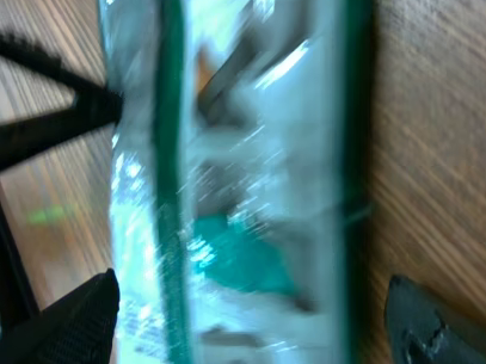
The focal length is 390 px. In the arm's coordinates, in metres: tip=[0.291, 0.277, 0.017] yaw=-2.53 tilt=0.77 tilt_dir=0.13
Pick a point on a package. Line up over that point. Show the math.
Package: at (233, 16)
Spot straight below the gripper: (288, 272)
Gap right in the picture: about -0.021 m
Gap up in the picture: about 0.072 m
Picture right, in the arm's axes = (cos(yaw), sin(yaw)) = (cos(-2.53), sin(-2.53)) = (-0.819, -0.574)
Picture up, in the arm's axes = (-sin(yaw), cos(yaw)) = (0.574, -0.819)
Move = gap right * picture right + gap up * picture up = -0.021 * (-0.819, -0.574) + 0.072 * (0.574, -0.819) = (0.059, -0.047) m
Goal = tip + move = (0.291, 0.277) + (0.059, -0.047) = (0.350, 0.230) m
Distance to move = sqrt(0.059^2 + (-0.047)^2) = 0.075 m
Lined up before the move (within 0.02 m)? 0.075 >= 0.02, so no
